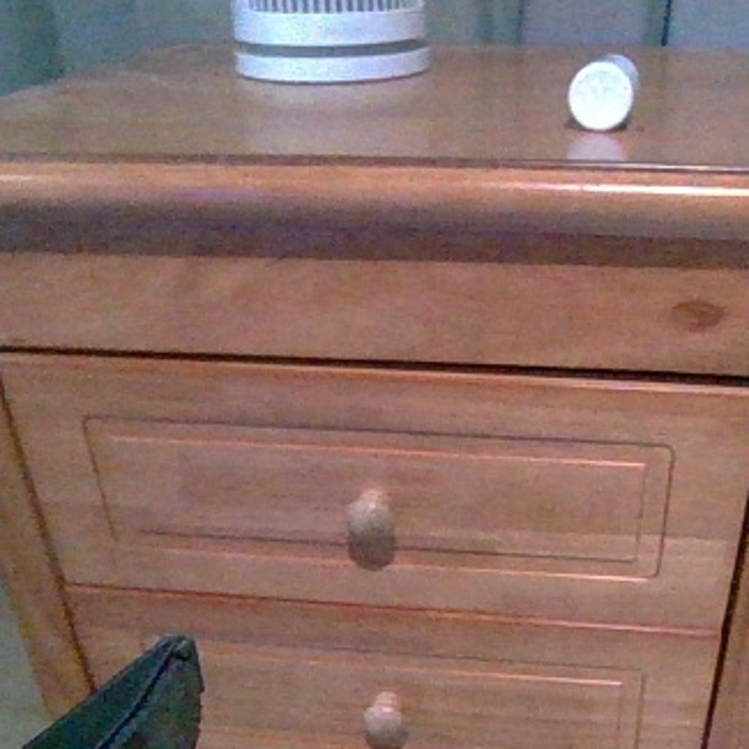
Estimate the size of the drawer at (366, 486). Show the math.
Real size ≈ 37.0 cm
Opposite edges: (29, 468), (742, 508)
Apparent size = √((742 − 29)² + (508 − 468)²) = 714 px
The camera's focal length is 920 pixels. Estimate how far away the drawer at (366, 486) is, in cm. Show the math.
Distance from the camera = focal length × real size ÷ apparent size = 920 × 37.0 ÷ 714 = 47.7 cm
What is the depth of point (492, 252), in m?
0.39
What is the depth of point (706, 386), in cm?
42.0
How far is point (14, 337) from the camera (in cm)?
44.4
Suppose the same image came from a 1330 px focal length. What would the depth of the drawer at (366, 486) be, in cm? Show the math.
Distance from the camera = focal length × real size ÷ apparent size = 1330 × 37.0 ÷ 714 = 68.9 cm
